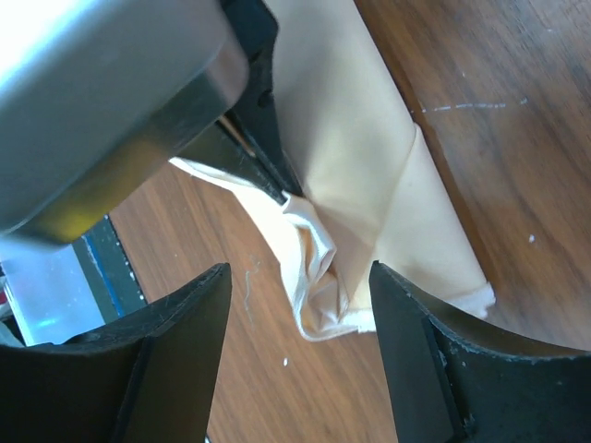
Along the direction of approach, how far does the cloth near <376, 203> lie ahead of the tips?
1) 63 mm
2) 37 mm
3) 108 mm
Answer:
2
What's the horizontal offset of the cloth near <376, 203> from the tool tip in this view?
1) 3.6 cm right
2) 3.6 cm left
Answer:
1
